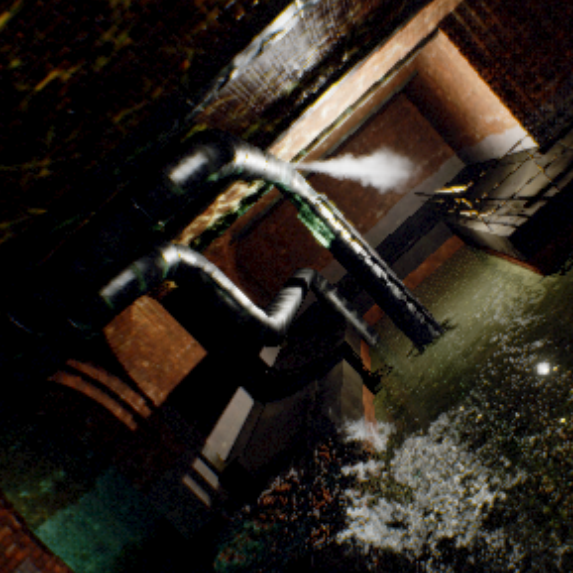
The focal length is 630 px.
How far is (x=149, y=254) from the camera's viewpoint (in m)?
8.94

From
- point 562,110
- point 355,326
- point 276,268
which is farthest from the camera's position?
point 276,268

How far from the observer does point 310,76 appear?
9.76 metres

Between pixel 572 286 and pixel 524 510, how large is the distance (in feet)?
16.5

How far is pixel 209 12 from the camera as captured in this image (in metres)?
5.04

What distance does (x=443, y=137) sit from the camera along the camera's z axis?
950 inches

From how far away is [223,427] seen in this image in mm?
13342

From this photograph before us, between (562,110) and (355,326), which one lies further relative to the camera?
(355,326)

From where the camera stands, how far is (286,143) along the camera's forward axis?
1443 centimetres

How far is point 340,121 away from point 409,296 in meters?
4.54

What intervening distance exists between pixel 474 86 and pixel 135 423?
11.2 m

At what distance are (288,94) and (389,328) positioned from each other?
14916mm

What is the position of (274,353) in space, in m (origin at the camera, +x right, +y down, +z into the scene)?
(-0.26, 2.13, 20.19)

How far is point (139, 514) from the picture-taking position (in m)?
11.7

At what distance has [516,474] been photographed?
15.0 m

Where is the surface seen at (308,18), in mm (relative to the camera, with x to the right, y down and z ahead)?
(312, -3356, 7955)

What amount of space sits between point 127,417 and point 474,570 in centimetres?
674

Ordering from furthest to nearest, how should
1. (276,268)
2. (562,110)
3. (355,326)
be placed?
(276,268), (355,326), (562,110)

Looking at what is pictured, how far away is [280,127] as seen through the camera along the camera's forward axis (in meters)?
10.5

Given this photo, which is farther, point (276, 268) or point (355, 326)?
point (276, 268)

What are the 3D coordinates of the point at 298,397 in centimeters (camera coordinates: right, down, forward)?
(36, 263, 1511)

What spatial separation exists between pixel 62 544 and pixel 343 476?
554 cm
